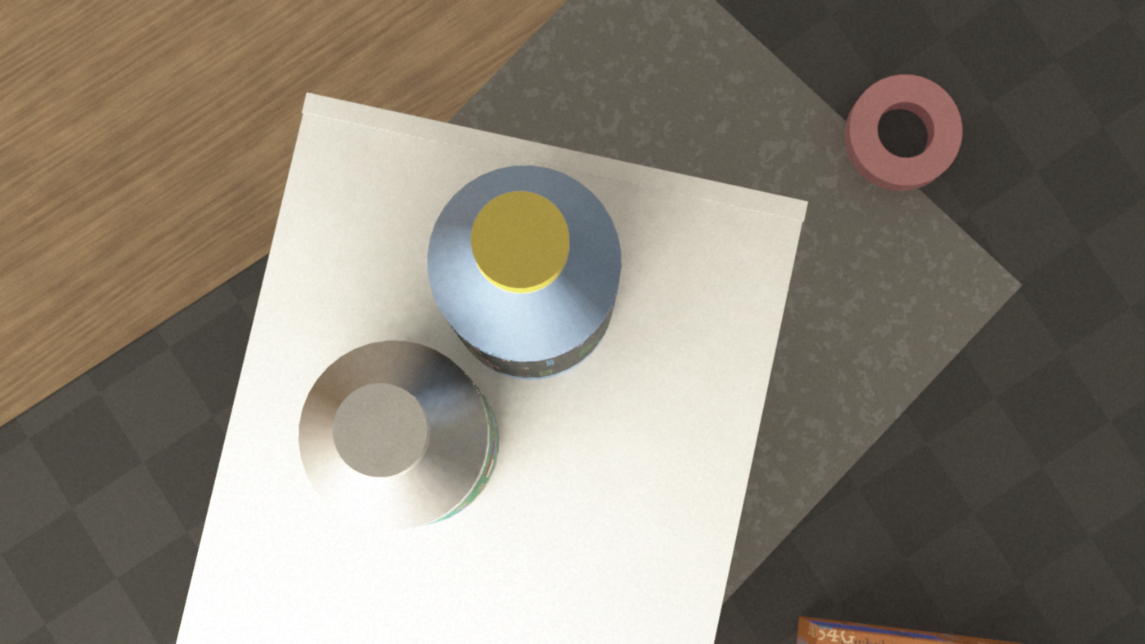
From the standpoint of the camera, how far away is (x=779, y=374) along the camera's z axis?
101.0cm

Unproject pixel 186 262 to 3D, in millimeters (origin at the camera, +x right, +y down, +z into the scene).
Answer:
(-385, -59, 1793)

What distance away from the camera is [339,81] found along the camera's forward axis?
1.81 metres

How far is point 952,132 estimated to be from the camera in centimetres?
100.4

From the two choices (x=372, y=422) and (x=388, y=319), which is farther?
(x=388, y=319)

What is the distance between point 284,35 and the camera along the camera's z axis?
5.957 feet

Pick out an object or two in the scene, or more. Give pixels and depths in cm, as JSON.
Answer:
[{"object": "bottle", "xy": [397, 436], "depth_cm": 56.8}]

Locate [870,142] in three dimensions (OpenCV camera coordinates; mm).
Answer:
(167, -100, 1004)

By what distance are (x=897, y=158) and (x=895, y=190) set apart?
0.073 feet

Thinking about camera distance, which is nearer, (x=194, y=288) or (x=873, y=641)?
(x=873, y=641)

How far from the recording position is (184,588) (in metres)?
1.00

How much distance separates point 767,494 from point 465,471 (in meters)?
0.43

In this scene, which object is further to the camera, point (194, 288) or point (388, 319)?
point (194, 288)

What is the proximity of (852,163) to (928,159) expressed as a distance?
4.4 centimetres

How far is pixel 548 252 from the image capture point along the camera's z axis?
1.789 feet

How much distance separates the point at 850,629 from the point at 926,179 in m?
0.26

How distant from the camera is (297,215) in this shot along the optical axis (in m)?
0.71

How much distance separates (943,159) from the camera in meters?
1.00
